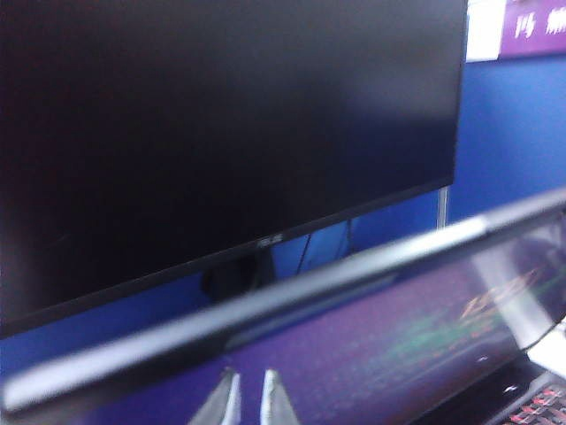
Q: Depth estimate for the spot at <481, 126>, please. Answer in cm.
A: 71.2 cm
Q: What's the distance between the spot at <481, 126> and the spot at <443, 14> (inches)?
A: 12.0 in
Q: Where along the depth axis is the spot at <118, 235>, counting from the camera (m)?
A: 0.304 m
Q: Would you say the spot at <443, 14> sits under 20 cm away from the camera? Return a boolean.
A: false
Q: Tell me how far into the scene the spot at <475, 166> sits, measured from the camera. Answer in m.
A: 0.742 m
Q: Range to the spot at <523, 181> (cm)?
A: 68.0 cm
